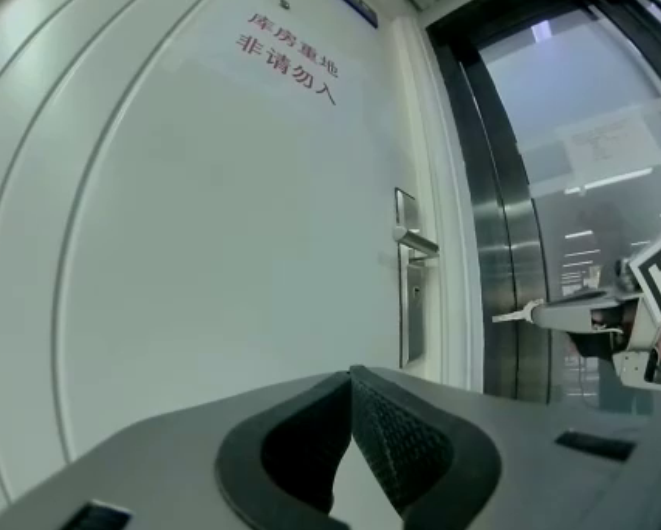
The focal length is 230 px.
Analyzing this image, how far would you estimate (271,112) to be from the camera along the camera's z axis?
0.275 m

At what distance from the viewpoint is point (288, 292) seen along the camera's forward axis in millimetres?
264

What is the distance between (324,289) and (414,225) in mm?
259

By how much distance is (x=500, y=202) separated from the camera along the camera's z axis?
0.687 metres

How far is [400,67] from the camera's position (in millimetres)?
574

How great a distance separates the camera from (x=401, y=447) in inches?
2.76

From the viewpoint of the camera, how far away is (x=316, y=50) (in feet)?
1.129

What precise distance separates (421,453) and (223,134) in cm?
30.9

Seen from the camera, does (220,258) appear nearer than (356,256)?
Yes

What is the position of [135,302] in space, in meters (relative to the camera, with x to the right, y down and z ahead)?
(-0.166, 0.033, 0.168)

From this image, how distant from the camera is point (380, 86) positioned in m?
0.467

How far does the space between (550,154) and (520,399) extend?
0.846 meters

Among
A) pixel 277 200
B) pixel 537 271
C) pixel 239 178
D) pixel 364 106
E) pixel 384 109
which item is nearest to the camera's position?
pixel 239 178

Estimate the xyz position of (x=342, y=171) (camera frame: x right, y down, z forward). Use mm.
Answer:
(18, -146, 346)

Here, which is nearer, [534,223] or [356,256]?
[356,256]

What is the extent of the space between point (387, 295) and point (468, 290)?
23.1 centimetres

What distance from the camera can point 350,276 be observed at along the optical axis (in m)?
0.328

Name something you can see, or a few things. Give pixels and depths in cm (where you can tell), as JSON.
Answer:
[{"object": "lock plate", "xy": [407, 281], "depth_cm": 40.4}, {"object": "key", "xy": [516, 316]}]
